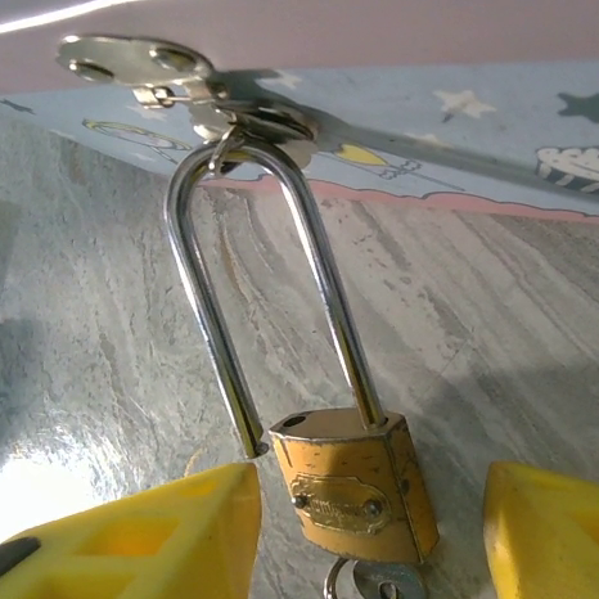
To drag a selection box from the center of the small silvery key near (x=386, y=585) to the center of the brass padlock near (x=351, y=489) in top-origin pixel coordinates, would the y displacement be negative or positive?
Answer: negative
Suppose you tipped the photo onto its side so its top edge faced right. Which of the brass padlock near (x=351, y=489) or the small silvery key near (x=386, y=585) would sit nearer the left edge?
Answer: the small silvery key
